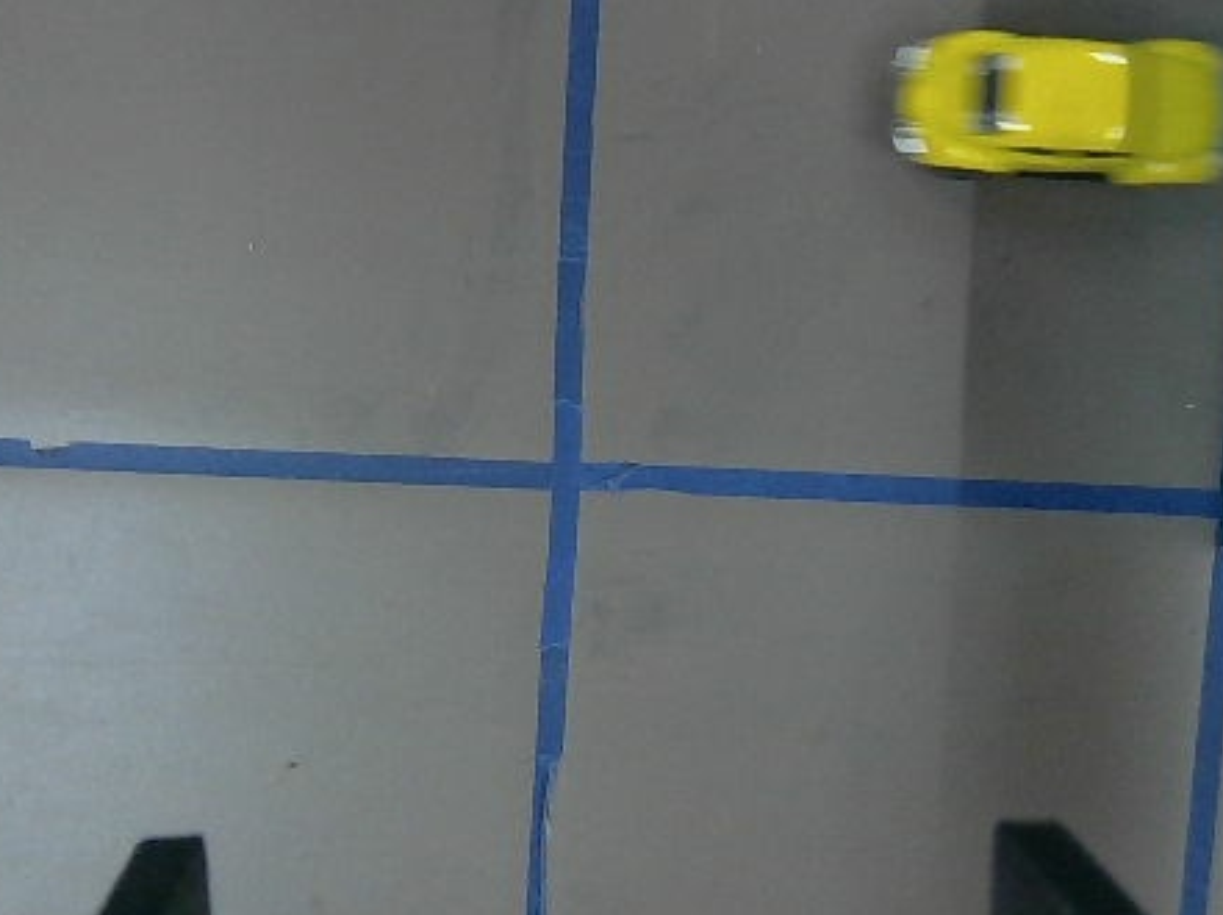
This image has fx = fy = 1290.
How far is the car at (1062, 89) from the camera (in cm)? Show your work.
Physical span ≈ 4.3 cm
Opposite edges: (1059, 173), (1065, 40)
Apparent span = √((1065 - 1059)² + (173 - 40)²) = 133 px
Depth = focal length · physical span / apparent span = 1290 · 4.3 / 133 = 41.7 cm
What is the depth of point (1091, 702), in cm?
46.6
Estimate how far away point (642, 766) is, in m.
0.468
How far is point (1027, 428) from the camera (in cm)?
45.8
